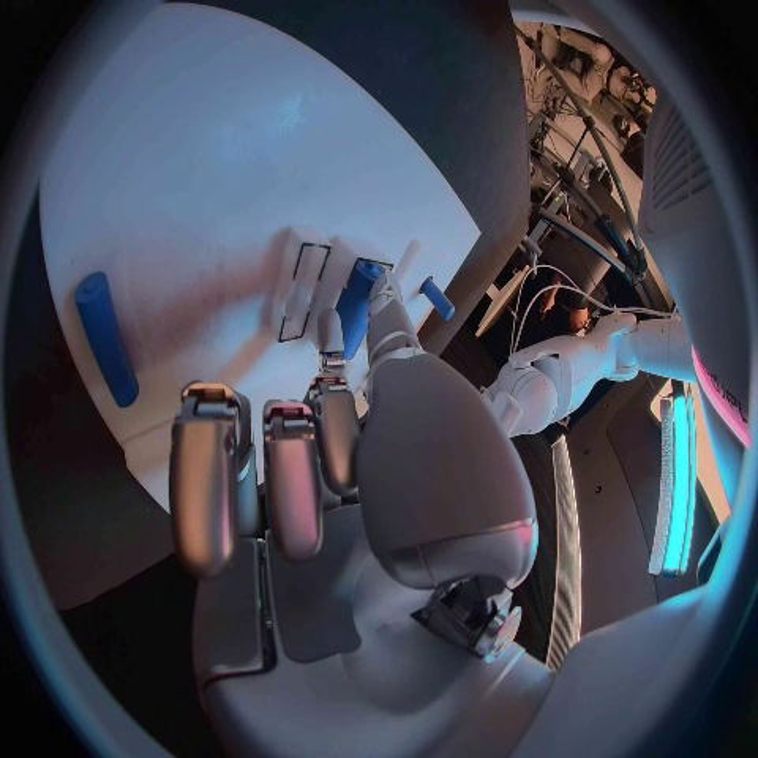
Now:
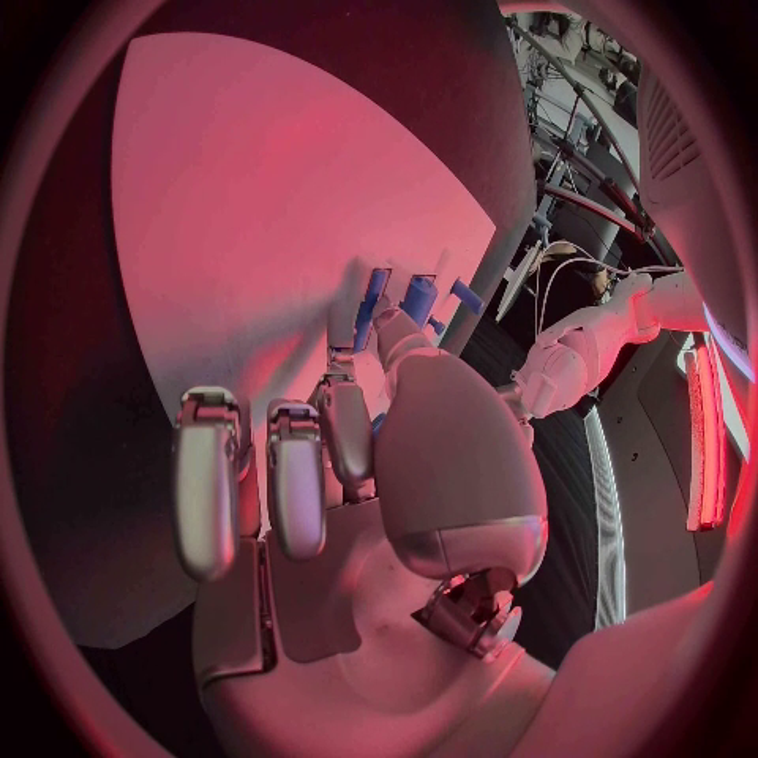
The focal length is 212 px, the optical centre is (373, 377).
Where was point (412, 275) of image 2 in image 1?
[359, 259]
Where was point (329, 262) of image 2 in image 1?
[257, 229]
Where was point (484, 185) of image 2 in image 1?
[469, 183]
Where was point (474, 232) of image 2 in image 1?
[455, 234]
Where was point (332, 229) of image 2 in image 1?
[261, 190]
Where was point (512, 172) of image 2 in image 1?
[505, 181]
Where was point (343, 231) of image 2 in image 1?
[275, 194]
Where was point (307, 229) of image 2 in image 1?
[228, 187]
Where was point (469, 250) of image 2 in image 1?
[446, 251]
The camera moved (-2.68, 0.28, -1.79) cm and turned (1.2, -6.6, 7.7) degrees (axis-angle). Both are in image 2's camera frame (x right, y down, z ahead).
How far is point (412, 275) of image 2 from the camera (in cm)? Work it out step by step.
In image 1: (359, 259)
Lens distortion: too large to triangulate
Depth ≈ 13.7 cm
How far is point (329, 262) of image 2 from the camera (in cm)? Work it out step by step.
In image 1: (257, 229)
Lens distortion: too large to triangulate
Depth ≈ 10.4 cm
